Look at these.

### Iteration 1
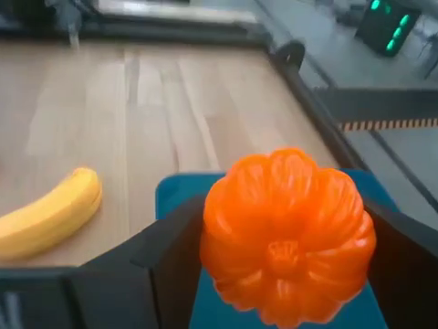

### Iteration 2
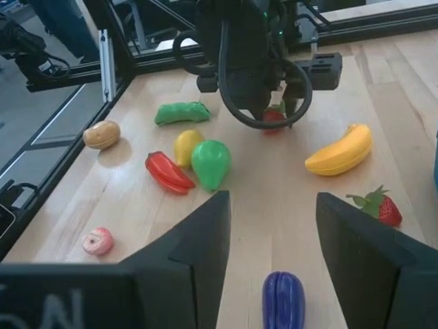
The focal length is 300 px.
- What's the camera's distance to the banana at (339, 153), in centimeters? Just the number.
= 32.1
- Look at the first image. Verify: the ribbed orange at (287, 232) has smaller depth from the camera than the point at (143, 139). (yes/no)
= yes
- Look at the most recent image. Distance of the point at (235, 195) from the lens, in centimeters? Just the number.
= 35.6
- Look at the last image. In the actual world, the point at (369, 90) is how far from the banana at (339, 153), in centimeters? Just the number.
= 18.2
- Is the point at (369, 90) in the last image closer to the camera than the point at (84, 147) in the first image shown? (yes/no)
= no
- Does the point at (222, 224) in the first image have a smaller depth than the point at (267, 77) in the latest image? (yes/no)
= yes
